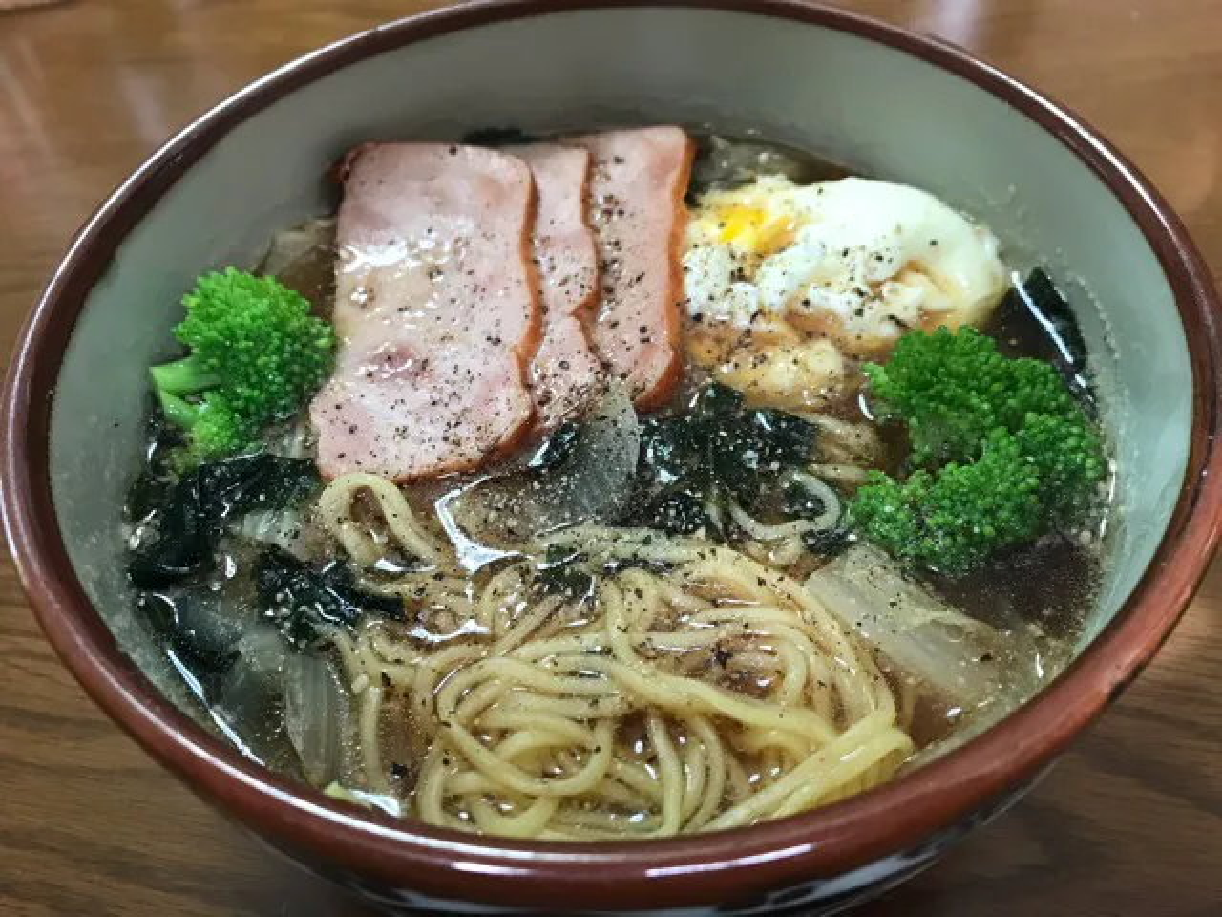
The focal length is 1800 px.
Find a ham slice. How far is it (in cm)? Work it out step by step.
Pixel: (430, 312)
Edge pixels: (407, 480), (449, 148)
Size in pixels = √((449 - 407)² + (480 - 148)²) = 335 px
True size ≈ 6.1 cm
Depth = focal length × true size / size in pixels = 1800 × 6.1 / 335 = 32.8 cm
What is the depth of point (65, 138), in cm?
40.0
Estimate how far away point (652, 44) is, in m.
0.348
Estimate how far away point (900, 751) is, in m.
0.266
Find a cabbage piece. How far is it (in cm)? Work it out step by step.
Pixel: (925, 631)
Edge pixels: (818, 570), (1030, 692)
Size in pixels = √((1030 - 818)² + (692 - 570)²) = 245 px
True size ≈ 3.8 cm
Depth = focal length × true size / size in pixels = 1800 × 3.8 / 245 = 27.9 cm
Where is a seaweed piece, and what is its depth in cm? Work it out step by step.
Pixel: (214, 511)
Edge pixels: (128, 572), (306, 459)
Size in pixels = √((306 - 128)² + (572 - 459)²) = 211 px
True size ≈ 3.5 cm
Depth = focal length × true size / size in pixels = 1800 × 3.5 / 211 = 29.9 cm
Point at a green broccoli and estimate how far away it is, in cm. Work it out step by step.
Pixel: (976, 451)
Edge pixels: (900, 558), (1039, 362)
Size in pixels = √((1039 - 900)² + (558 - 362)²) = 240 px
True size ≈ 3.9 cm
Depth = focal length × true size / size in pixels = 1800 × 3.9 / 240 = 29.2 cm
